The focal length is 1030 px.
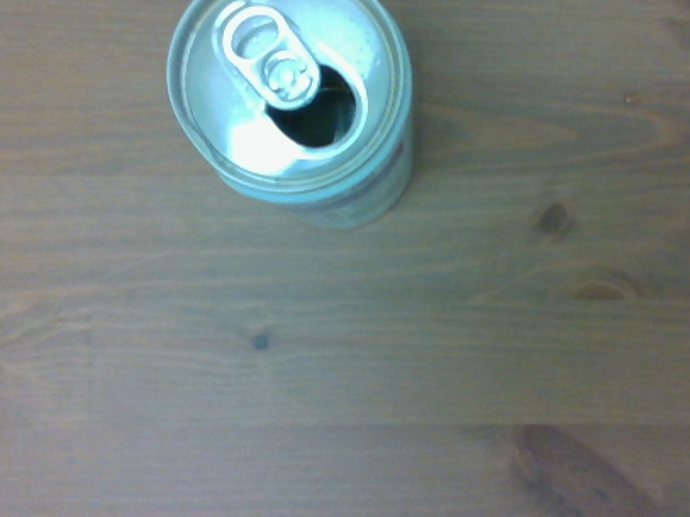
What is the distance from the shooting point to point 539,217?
0.377 meters

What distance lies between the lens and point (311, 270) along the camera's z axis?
38.2 cm

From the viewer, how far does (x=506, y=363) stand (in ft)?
1.227

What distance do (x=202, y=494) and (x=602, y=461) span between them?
0.473ft

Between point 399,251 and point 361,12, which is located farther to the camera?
point 399,251

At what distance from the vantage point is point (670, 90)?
375mm

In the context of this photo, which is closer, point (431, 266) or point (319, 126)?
point (319, 126)

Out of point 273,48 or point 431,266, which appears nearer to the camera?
point 273,48

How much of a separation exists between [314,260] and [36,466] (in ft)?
0.409

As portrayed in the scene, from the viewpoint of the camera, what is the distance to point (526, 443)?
0.371 meters

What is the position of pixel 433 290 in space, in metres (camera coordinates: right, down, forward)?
(0.032, 0.012, 0.378)

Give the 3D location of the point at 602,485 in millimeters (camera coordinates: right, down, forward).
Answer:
(92, 81, 367)

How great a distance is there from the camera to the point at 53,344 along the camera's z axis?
0.389m

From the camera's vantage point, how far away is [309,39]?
242 mm

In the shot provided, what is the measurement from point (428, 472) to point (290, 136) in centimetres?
17.1

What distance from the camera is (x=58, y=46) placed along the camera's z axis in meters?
0.393

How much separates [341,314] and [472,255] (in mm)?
53

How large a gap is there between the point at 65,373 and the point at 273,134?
0.182 m

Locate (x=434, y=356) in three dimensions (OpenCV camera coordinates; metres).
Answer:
(0.033, 0.036, 0.376)

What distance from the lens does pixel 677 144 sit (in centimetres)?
37.4

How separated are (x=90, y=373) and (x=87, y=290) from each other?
0.030m
